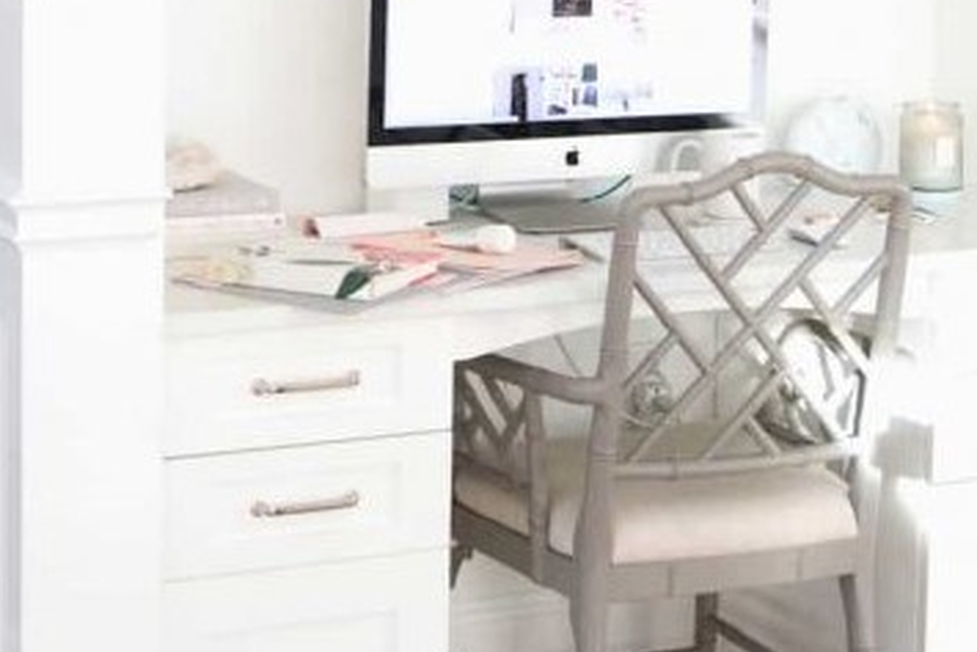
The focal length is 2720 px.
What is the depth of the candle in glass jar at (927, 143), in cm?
403.1
